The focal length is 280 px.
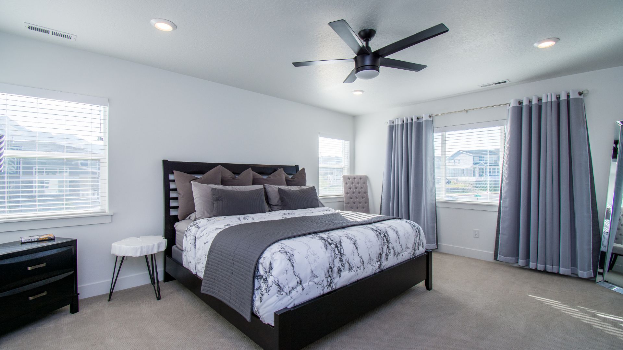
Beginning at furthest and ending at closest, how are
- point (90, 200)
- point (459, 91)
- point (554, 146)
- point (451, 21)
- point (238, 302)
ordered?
point (459, 91), point (554, 146), point (90, 200), point (451, 21), point (238, 302)

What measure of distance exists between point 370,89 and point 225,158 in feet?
7.39

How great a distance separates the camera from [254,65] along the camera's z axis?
3.19 metres

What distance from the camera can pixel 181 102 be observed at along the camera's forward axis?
3479mm

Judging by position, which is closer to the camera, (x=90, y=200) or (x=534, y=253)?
(x=90, y=200)

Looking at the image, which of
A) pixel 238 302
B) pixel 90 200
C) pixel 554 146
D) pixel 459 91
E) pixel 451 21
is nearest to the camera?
pixel 238 302

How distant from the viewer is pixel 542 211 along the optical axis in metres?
3.52

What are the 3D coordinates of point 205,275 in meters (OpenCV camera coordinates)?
(-0.81, 0.77, 2.18)

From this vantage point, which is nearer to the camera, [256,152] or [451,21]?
[451,21]

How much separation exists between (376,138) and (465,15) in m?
3.32

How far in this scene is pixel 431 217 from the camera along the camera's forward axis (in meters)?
4.55

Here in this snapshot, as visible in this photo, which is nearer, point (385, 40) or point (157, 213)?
point (385, 40)

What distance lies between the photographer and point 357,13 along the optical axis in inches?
84.9

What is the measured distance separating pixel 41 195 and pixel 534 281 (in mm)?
5222

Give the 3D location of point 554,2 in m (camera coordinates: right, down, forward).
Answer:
(1.73, -1.23, 2.03)

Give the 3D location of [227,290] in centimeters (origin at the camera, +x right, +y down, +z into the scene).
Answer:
(-57, 80, 195)

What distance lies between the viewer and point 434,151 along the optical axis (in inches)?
184

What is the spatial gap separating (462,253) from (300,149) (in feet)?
9.95

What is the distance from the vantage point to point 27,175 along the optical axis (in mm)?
2572

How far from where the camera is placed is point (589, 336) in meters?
2.13

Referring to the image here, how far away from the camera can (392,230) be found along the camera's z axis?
267cm

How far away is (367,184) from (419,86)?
2230 millimetres

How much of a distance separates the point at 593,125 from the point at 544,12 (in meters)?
2.03
